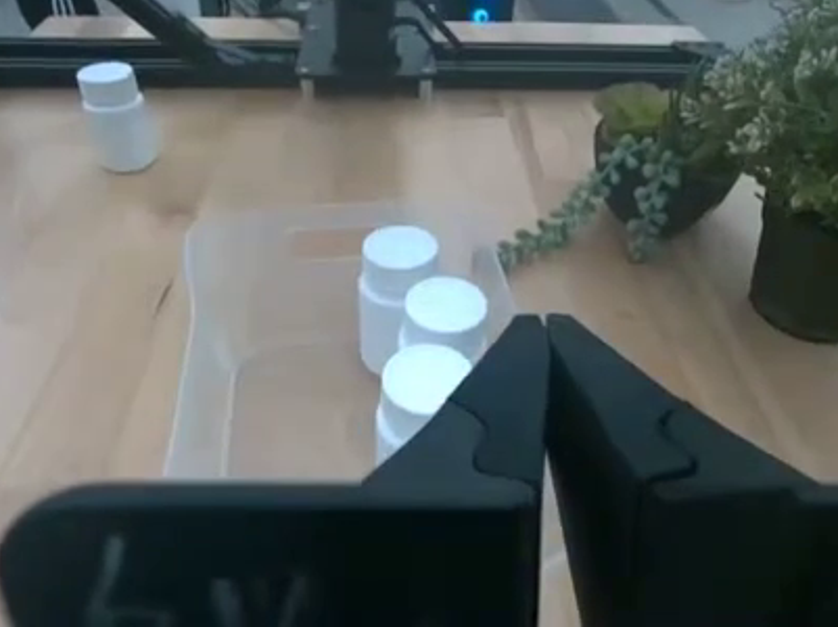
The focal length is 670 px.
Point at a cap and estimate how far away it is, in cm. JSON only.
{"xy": [109, 90], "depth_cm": 45.6}
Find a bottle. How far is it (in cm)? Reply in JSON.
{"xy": [124, 128], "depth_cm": 47.1}
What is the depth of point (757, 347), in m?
0.384
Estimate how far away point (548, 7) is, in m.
3.173
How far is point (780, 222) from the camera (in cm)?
36.6
